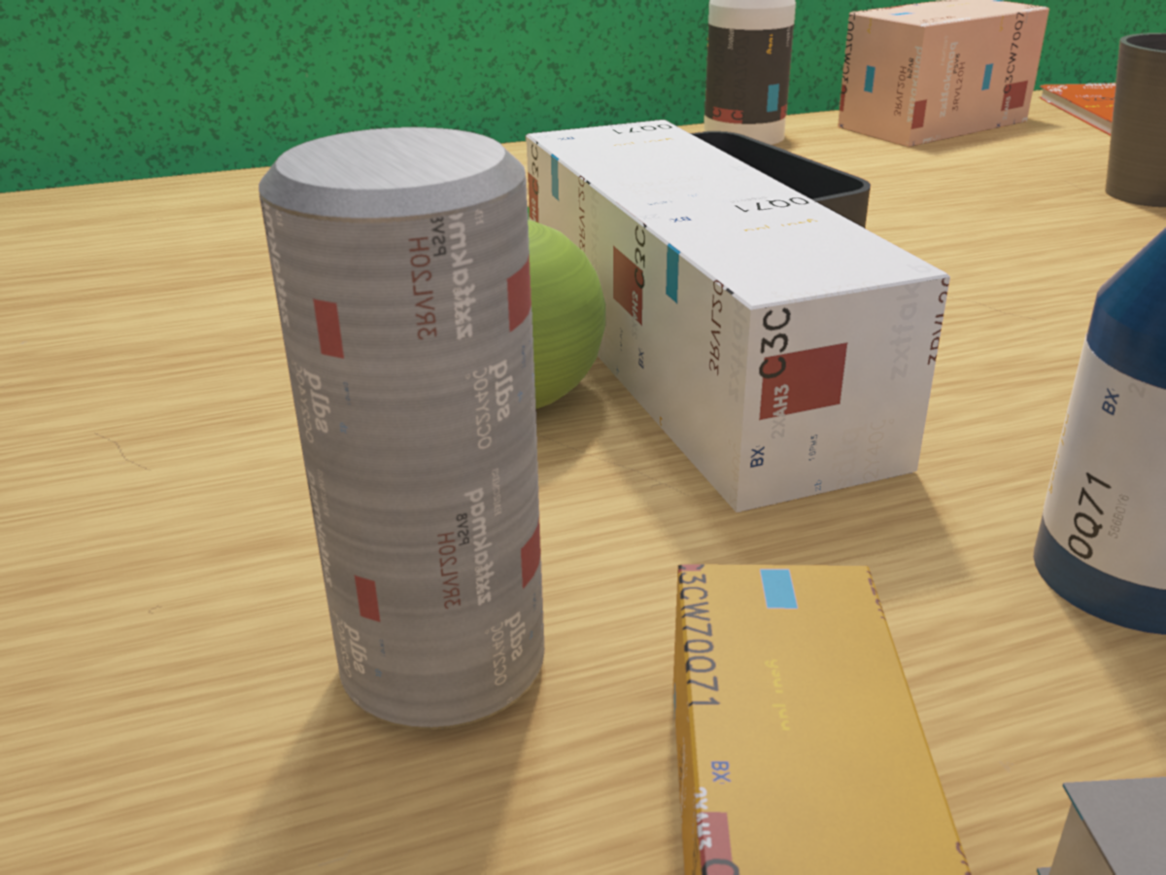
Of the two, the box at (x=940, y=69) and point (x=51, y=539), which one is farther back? The box at (x=940, y=69)
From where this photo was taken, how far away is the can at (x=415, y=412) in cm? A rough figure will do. Roughly 21 centimeters
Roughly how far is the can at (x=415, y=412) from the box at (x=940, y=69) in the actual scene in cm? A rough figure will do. Roughly 61 centimeters
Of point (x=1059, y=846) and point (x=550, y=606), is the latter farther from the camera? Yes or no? Yes
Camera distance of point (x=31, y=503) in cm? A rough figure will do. Roughly 35 centimeters
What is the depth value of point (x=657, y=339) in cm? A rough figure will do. Roughly 37 centimeters
